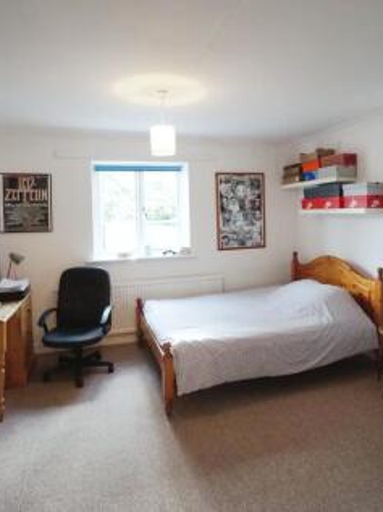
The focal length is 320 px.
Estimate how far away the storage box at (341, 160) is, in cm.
328.9
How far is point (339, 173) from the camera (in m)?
3.20
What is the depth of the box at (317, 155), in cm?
353.9
